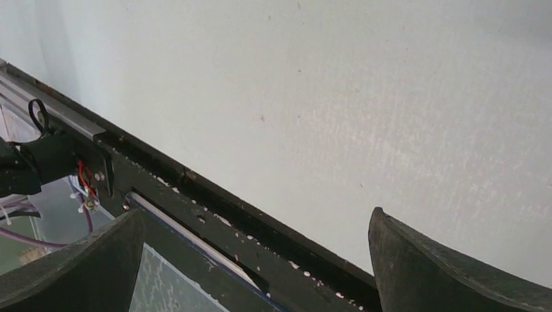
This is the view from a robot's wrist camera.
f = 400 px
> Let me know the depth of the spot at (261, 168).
The spot at (261, 168) sits about 341 millimetres away.
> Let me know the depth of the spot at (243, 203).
The spot at (243, 203) sits about 381 millimetres away.
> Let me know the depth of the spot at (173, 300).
The spot at (173, 300) sits about 530 millimetres away.
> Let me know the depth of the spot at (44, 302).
The spot at (44, 302) sits about 76 millimetres away.
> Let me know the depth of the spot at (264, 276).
The spot at (264, 276) sits about 383 millimetres away.
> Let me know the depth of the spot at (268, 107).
The spot at (268, 107) sits about 313 millimetres away.
